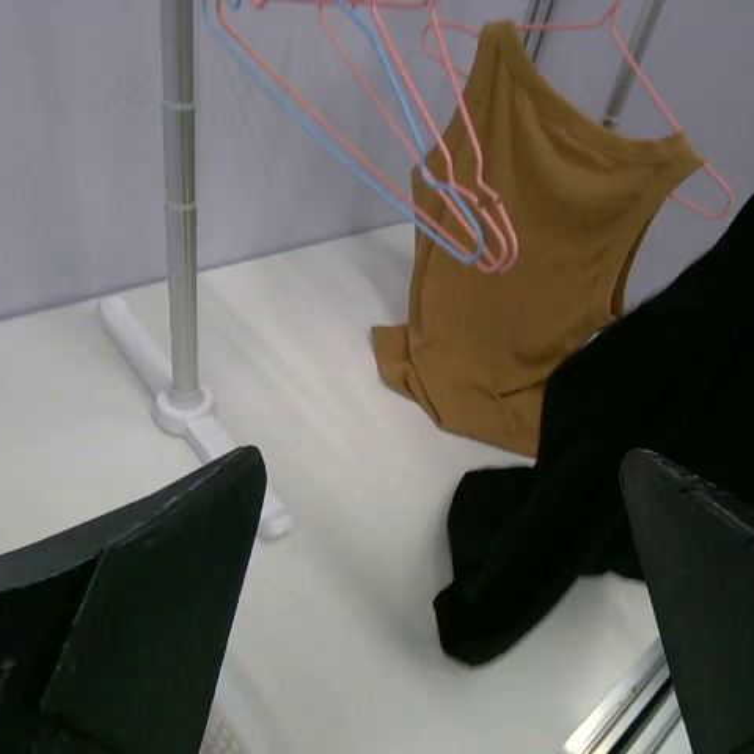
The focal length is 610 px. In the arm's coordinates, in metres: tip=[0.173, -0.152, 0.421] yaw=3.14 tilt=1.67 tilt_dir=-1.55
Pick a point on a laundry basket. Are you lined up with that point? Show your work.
Laundry basket: pixel (241, 723)
Going straight down, the gripper lands: below the image
Error right in the image ~ -0.059 m
Error up in the image ~ 0.059 m
Image right, in the arm's axes = (cos(yaw), sin(yaw)) = (cos(3.14), sin(3.14)) = (-1.000, 0.002)
Image up, in the arm's axes = (-sin(yaw), cos(yaw)) = (-0.002, -1.000)
Move = error right * image right + error up * image up = -0.059 * (-1.000, 0.002) + 0.059 * (-0.002, -1.000) = (0.059, -0.059) m
Goal = tip + move = (0.173, -0.152) + (0.059, -0.059) = (0.232, -0.211) m
Length of the move = sqrt(0.059**2 + (-0.059)**2) = 0.083 m
Lined up (within 0.02 m)? 0.083 >= 0.02, so no
